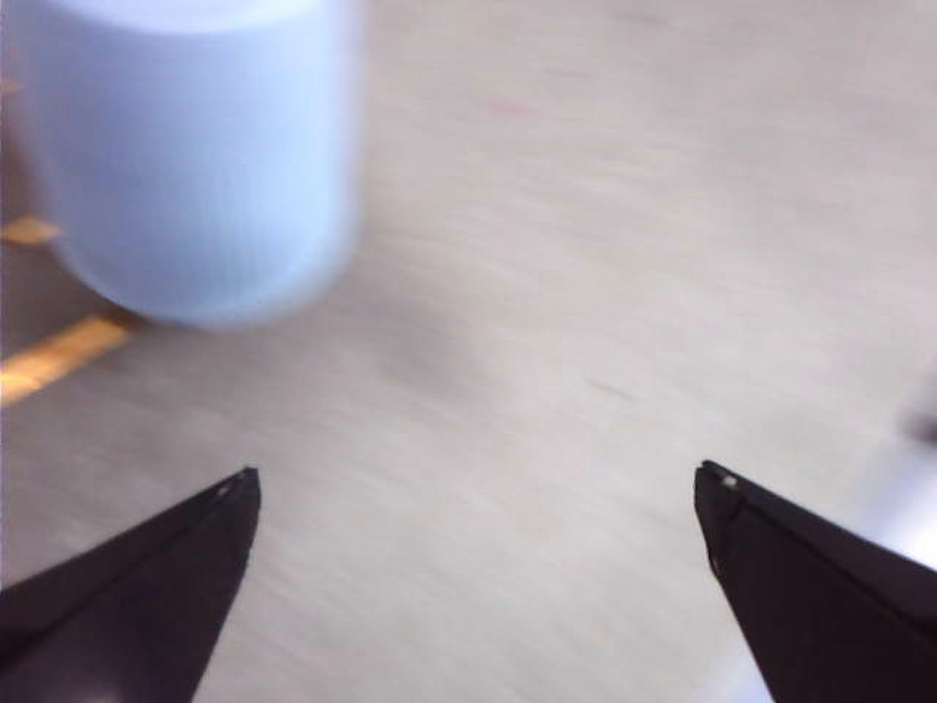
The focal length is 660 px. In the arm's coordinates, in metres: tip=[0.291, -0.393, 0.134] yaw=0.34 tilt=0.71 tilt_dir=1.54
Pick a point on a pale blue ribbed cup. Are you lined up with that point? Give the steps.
Pale blue ribbed cup: pixel (191, 125)
Spot straight below the gripper: (384, 516)
Offset right in the image ≈ -0.058 m
Offset up in the image ≈ 0.059 m
Image right, in the arm's axes = (cos(yaw), sin(yaw)) = (cos(0.34), sin(0.34)) = (0.943, 0.333)
Image up, in the arm's axes = (-sin(yaw), cos(yaw)) = (-0.333, 0.943)
Move = offset right × image right + offset up × image up = -0.058 × (0.943, 0.333) + 0.059 × (-0.333, 0.943) = (-0.074, 0.036) m
Goal = tip + move = (0.291, -0.393) + (-0.074, 0.036) = (0.217, -0.357) m
Distance to move = √((-0.074)² + 0.036²) = 0.082 m
Lined up (within 0.02 m)? 0.082 ≥ 0.02, so no
